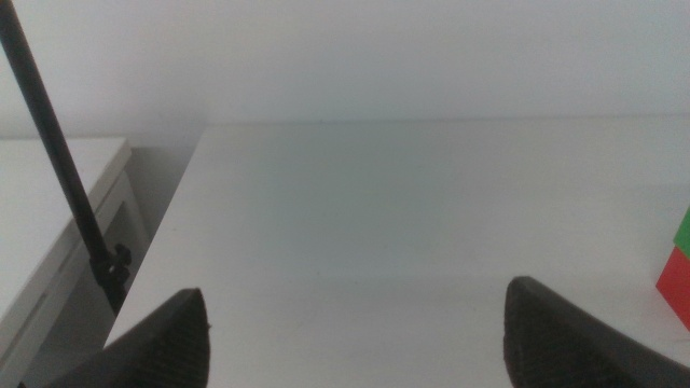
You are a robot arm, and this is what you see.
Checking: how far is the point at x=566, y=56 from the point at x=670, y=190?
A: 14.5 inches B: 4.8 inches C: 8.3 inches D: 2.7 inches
C
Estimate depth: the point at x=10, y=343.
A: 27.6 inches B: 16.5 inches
B
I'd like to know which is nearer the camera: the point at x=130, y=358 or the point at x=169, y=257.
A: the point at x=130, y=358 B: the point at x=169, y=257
A
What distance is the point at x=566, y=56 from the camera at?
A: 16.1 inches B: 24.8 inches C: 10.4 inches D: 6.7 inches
B
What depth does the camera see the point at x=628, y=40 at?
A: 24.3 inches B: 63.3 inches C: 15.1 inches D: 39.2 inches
A
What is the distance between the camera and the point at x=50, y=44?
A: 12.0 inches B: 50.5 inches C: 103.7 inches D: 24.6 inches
D
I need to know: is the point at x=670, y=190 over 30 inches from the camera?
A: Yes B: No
B
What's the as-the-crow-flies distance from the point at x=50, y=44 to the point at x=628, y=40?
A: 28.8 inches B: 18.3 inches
A
